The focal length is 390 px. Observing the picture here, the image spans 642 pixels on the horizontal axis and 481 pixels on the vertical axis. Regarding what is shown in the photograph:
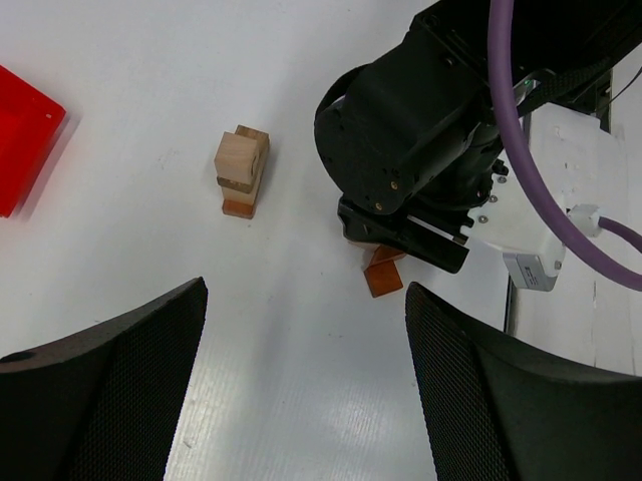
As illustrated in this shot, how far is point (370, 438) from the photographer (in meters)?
0.356

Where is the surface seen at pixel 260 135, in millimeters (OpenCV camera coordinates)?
(-55, -100, 365)

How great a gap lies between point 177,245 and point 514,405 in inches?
14.33

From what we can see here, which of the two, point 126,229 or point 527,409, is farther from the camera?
point 126,229

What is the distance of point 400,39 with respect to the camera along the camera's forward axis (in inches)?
19.71

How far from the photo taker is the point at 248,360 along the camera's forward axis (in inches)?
14.25

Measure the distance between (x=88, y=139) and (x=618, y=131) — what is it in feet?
2.125

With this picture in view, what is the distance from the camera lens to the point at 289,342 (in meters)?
0.372

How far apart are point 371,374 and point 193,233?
0.221m

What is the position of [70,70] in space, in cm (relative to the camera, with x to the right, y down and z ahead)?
(-27.3, -18.9, 42.6)

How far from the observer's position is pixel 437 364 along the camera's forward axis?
108 mm

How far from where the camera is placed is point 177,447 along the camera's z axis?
0.333 m

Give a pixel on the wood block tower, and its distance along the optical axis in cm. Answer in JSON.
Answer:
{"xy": [241, 168], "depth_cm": 32.2}

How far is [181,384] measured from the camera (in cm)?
12.5

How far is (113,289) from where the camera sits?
365 millimetres

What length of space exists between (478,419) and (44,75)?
1.709ft

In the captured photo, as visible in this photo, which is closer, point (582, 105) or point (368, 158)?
point (368, 158)

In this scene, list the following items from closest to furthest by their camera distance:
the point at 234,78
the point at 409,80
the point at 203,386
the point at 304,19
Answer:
the point at 409,80 < the point at 203,386 < the point at 234,78 < the point at 304,19
